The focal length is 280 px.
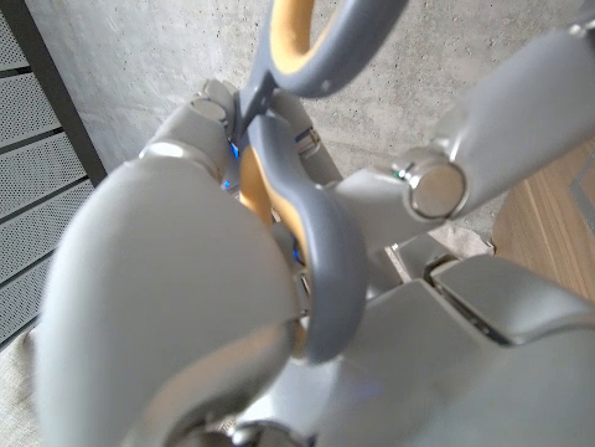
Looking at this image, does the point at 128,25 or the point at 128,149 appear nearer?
the point at 128,25

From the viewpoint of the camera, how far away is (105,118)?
3.700ft

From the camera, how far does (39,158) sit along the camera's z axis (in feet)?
3.580

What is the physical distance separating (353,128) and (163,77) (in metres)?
0.635

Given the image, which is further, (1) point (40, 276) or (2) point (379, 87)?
(1) point (40, 276)

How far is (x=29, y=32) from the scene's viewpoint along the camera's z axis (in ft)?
3.286

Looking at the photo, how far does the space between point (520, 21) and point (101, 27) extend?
1129 millimetres

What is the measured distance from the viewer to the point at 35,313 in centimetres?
117.6

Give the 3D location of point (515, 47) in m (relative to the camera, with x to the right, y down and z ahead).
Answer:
(0.423, -0.313, 0.533)

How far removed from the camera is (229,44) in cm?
75.4

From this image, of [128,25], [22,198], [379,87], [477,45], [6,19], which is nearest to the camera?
[477,45]

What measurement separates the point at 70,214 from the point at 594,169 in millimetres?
1614

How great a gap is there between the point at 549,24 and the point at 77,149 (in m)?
1.569

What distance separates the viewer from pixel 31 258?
111.3 cm

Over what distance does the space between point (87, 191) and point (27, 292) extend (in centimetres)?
43.3

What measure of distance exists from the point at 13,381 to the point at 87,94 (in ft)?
3.355

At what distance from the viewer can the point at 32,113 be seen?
1.056 m

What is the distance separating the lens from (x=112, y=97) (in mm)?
1048

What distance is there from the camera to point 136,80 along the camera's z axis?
3.139ft

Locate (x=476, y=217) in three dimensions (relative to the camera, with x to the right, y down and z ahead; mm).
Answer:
(473, -13, 716)

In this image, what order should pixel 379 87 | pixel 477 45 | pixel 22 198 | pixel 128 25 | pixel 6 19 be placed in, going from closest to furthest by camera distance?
pixel 477 45, pixel 379 87, pixel 128 25, pixel 6 19, pixel 22 198

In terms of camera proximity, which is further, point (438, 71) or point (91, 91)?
point (91, 91)

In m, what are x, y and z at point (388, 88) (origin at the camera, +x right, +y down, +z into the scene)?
(0.218, -0.293, 0.658)
